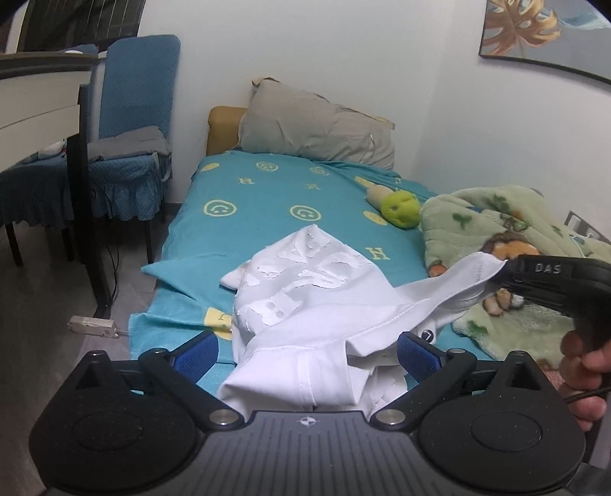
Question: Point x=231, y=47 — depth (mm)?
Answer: around 949 mm

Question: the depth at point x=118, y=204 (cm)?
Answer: around 82.6 cm

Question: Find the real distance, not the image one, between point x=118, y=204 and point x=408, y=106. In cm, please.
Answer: around 143.9 cm

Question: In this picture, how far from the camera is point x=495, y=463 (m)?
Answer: around 0.037 m

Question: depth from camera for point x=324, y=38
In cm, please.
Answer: around 100.5 cm

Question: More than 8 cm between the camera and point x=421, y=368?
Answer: yes

